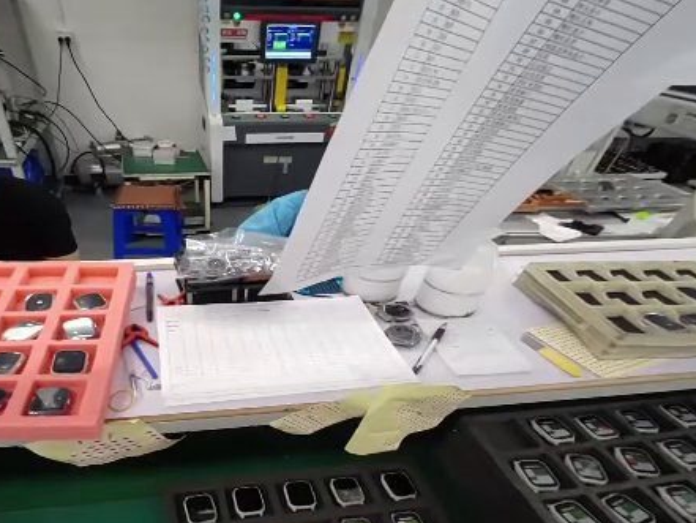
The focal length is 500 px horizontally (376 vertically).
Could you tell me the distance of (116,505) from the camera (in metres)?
0.573

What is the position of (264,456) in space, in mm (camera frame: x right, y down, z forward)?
(-119, 374, 681)

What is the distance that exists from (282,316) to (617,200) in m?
1.246

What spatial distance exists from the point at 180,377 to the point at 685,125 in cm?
138.8

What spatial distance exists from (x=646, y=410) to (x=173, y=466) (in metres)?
0.681

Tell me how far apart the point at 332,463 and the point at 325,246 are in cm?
55.4

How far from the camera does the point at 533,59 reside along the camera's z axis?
0.313m

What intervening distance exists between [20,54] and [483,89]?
10.721 feet

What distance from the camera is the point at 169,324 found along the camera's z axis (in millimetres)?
643

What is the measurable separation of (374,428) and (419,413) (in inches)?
2.41

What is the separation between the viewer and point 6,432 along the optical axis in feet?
1.360

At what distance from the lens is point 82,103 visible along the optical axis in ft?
9.804

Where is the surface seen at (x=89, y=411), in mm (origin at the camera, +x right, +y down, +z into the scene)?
(-256, 196, 444)

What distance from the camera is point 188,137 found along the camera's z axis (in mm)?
3083

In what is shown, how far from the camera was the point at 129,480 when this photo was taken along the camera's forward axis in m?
0.599

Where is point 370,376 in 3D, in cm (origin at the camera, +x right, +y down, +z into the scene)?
(2.6, 18.2, 60.1)

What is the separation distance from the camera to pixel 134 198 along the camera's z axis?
234.6cm

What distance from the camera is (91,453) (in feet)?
1.663
